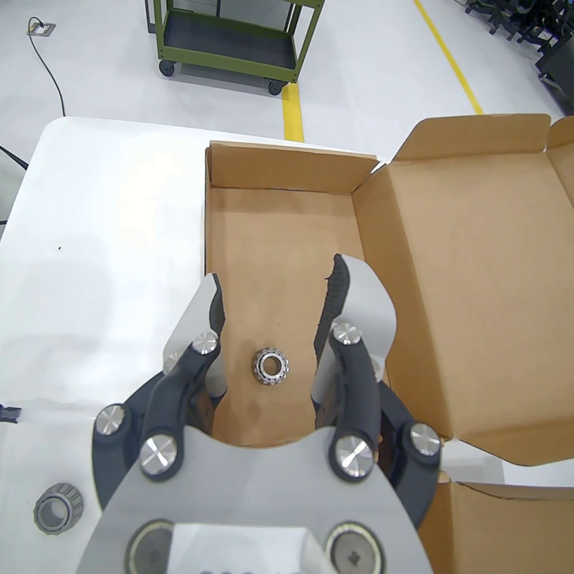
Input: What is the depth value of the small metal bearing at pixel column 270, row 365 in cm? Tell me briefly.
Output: Its depth is about 27.4 cm.
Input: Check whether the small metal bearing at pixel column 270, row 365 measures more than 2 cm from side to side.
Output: yes
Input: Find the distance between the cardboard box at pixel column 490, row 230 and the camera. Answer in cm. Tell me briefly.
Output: I'd say 27.1 cm.
